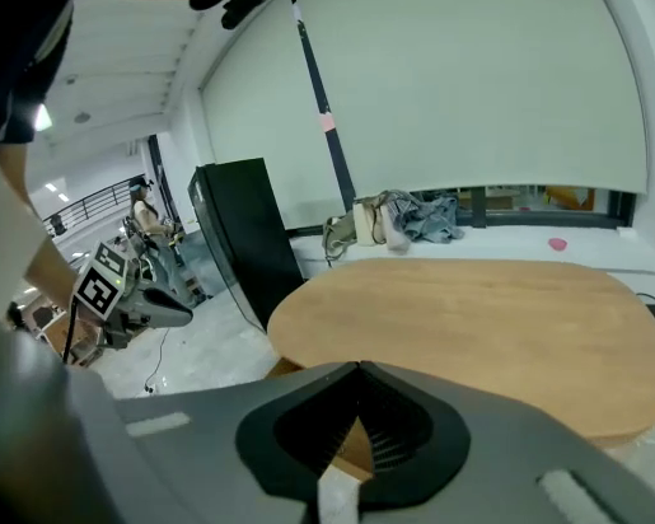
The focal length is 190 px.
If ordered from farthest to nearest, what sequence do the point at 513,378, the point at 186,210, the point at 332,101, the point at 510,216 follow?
the point at 186,210
the point at 332,101
the point at 510,216
the point at 513,378

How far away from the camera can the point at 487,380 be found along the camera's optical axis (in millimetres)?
183

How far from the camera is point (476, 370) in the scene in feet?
0.67

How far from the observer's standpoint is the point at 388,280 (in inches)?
20.92

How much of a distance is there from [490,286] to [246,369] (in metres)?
1.19

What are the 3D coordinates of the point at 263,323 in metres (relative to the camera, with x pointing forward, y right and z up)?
(1.139, -0.395, -0.373)

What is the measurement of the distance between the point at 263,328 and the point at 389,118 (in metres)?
1.43

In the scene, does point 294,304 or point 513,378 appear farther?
point 294,304

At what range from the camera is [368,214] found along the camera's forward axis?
1.01m

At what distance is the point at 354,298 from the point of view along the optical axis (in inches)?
19.75

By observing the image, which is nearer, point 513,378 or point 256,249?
point 513,378

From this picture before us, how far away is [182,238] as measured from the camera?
1.96 metres

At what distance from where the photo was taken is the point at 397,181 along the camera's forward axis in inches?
40.68

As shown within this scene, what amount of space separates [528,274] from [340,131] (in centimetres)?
126.8

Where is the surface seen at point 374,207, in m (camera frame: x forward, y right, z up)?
(1.008, 0.253, 0.300)

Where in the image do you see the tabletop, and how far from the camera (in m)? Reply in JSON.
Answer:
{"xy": [485, 328], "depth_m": 0.261}

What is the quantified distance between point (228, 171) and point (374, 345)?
1053 millimetres

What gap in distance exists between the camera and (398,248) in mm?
901
